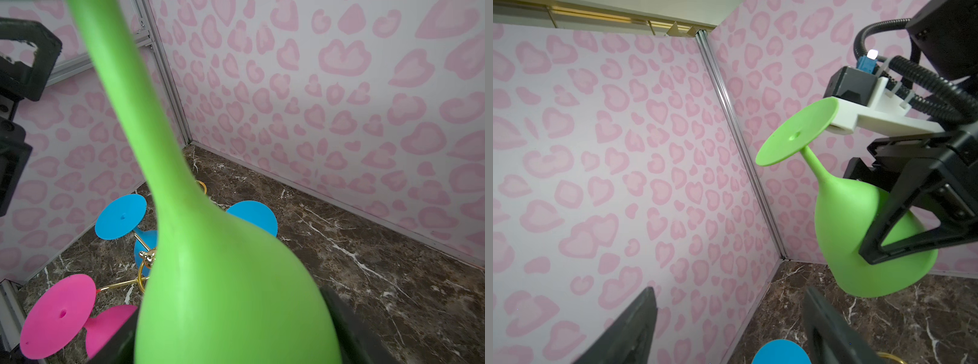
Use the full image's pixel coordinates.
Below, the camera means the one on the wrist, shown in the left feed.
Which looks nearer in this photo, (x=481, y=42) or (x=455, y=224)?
(x=481, y=42)

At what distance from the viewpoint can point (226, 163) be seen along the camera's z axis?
31.76 inches

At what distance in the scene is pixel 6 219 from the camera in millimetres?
548

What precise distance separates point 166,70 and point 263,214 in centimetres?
70.1

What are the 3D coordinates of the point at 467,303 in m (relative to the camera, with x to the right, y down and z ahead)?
(0.485, 0.244, 0.442)

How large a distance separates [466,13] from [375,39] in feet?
0.375

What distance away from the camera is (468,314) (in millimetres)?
429

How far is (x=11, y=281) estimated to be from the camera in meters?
0.590

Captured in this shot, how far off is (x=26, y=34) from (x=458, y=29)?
1.716 ft

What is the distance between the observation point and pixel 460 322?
0.421 meters

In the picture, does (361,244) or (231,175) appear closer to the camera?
(361,244)

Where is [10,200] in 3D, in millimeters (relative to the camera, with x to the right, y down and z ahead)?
(-154, 12, 133)

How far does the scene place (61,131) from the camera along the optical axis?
0.580 meters

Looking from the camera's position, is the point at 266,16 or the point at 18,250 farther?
the point at 18,250

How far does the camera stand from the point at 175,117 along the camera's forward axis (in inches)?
34.04

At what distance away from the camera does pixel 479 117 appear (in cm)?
36.2

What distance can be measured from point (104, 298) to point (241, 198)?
0.456 metres

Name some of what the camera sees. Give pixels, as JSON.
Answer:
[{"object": "green wine glass", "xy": [233, 284]}]
